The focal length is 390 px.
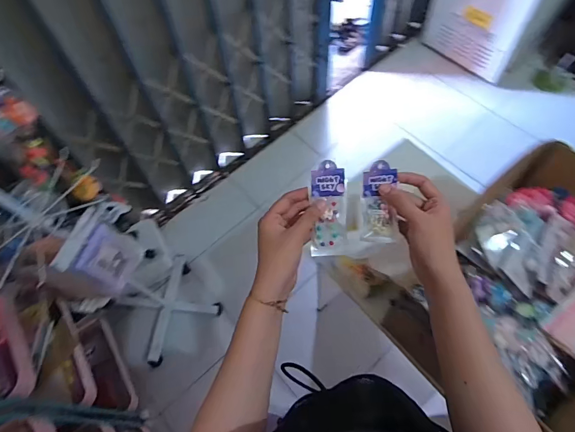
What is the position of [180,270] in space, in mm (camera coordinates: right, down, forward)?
(-425, 218, 1566)

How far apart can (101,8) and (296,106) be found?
3.454 ft

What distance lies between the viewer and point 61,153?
96.5 centimetres

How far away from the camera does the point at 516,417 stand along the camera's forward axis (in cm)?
40.3

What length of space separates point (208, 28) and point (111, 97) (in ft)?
1.243

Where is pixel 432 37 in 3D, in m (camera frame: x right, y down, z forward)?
(0.756, -0.928, 2.046)

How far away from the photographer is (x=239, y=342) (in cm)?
43.9

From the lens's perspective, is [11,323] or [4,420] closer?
[4,420]

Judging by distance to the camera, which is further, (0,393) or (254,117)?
(254,117)

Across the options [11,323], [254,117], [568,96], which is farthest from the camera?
[568,96]

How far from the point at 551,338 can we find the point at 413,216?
415 mm

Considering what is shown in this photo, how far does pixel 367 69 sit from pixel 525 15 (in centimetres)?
71.9

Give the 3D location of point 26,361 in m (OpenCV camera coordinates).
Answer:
(-0.574, 0.320, 0.865)

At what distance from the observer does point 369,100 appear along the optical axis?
197.6 cm

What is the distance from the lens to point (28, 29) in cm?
95.5

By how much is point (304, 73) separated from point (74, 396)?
4.880 feet

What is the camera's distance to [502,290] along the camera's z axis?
2.283 ft

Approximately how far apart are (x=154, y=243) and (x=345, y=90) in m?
1.206

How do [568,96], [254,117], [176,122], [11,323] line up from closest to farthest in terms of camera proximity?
[11,323] < [176,122] < [254,117] < [568,96]

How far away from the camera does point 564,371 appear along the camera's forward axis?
2.081 ft

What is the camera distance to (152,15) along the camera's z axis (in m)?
1.104

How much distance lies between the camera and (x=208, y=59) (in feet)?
4.412

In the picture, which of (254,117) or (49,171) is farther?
(254,117)
